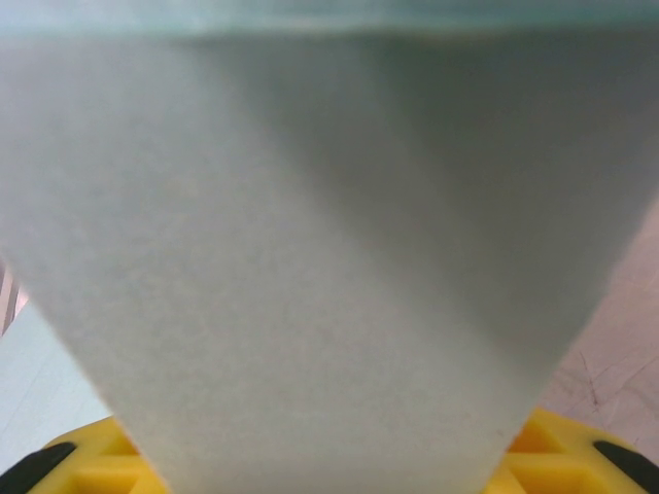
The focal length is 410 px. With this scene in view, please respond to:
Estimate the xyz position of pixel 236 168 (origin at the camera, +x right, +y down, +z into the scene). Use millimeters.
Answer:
(-9, -9, 43)

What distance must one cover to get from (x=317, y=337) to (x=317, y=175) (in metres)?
0.019

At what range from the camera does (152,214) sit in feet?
0.145

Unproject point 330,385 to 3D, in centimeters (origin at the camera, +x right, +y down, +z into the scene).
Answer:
(0.1, 1.7, 5.0)

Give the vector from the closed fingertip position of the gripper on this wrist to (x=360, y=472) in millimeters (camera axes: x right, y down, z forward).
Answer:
(3, -5, -38)

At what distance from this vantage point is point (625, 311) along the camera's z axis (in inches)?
8.05

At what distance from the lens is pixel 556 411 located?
20.0 cm

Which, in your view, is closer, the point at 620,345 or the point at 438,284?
the point at 438,284

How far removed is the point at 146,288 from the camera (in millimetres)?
47

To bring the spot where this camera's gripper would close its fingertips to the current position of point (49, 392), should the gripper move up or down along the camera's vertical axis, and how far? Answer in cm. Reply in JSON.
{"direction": "down", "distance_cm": 1.9}

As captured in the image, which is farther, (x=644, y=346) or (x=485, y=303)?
(x=644, y=346)

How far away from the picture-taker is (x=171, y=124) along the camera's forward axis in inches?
1.66

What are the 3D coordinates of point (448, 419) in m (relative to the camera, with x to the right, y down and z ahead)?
(0.016, 0.022, 0.052)

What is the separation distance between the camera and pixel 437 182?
0.146 ft

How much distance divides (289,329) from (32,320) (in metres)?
0.190

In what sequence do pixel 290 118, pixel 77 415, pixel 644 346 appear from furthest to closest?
pixel 644 346 > pixel 77 415 > pixel 290 118

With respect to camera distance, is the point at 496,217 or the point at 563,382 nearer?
the point at 496,217

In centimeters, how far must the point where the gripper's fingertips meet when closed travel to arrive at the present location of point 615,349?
18.2

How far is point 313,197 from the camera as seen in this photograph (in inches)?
1.74

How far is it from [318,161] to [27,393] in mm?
170

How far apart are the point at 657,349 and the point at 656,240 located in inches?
2.20

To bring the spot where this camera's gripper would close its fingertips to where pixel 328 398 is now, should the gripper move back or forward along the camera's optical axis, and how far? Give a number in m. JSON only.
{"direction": "back", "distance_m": 0.042}

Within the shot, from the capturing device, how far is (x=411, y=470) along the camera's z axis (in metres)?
0.054

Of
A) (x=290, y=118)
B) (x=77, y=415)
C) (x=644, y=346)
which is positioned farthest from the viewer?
(x=644, y=346)

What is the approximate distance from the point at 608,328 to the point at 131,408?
22.8cm

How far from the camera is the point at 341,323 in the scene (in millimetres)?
48
